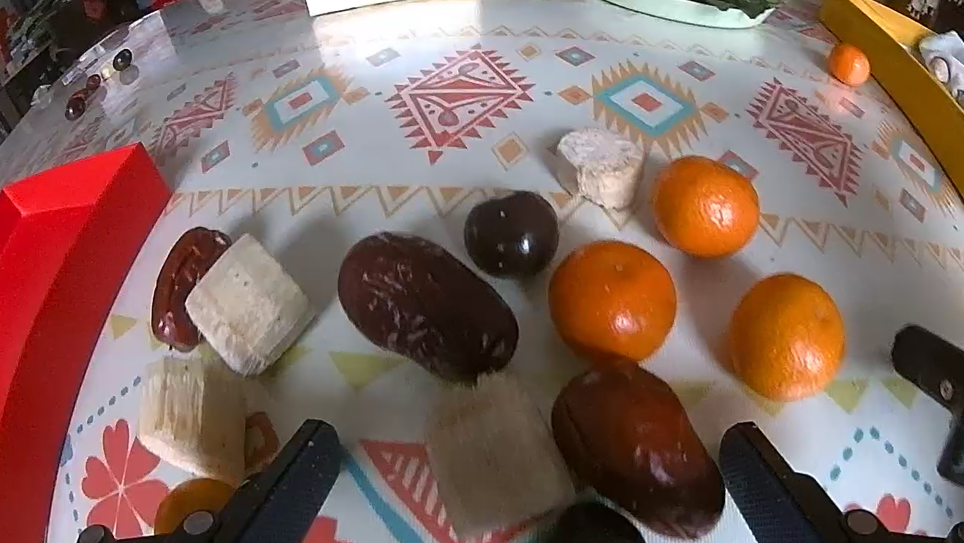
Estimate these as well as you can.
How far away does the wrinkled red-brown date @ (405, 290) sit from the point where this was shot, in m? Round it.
0.10 m.
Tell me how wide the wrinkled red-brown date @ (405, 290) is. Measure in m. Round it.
0.03 m.
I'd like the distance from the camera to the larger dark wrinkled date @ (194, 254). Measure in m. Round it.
0.12 m.
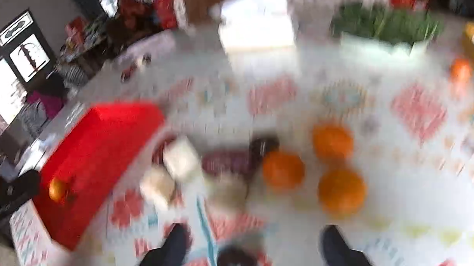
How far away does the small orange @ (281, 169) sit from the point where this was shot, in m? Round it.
0.18 m.
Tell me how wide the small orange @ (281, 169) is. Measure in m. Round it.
0.03 m.
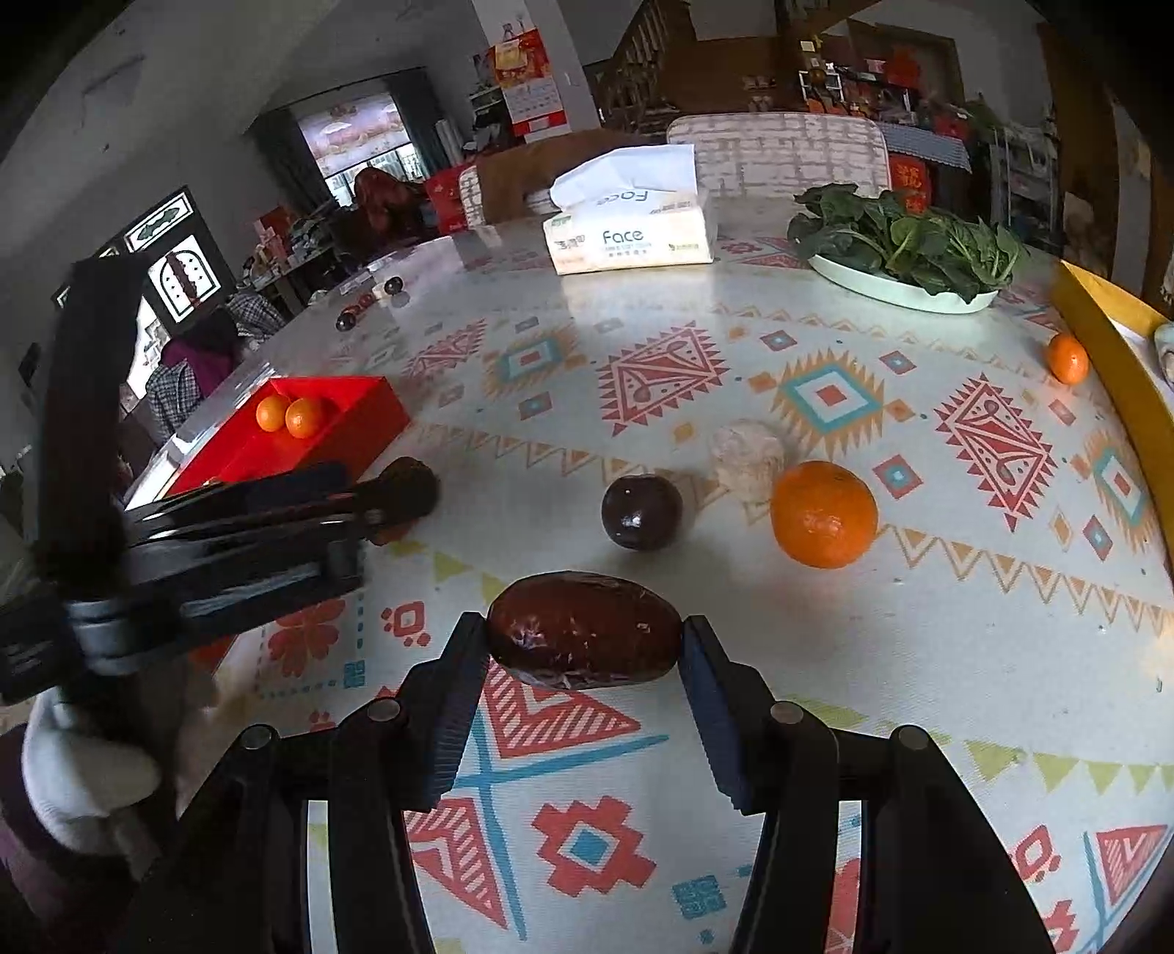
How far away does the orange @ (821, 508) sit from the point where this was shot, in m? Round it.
0.12 m.
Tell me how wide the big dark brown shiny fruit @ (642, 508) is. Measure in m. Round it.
0.03 m.
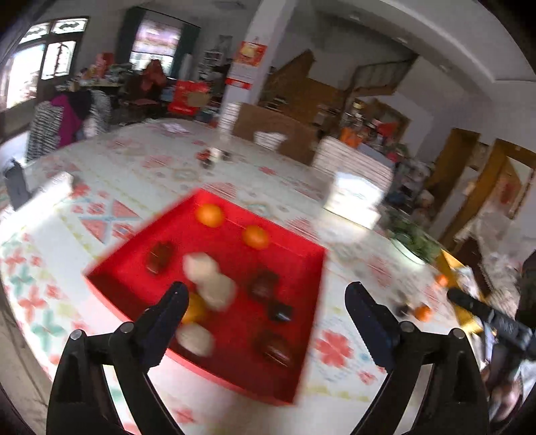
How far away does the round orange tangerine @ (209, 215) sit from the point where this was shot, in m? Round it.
0.30 m.
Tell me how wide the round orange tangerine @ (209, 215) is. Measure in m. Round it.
0.04 m.
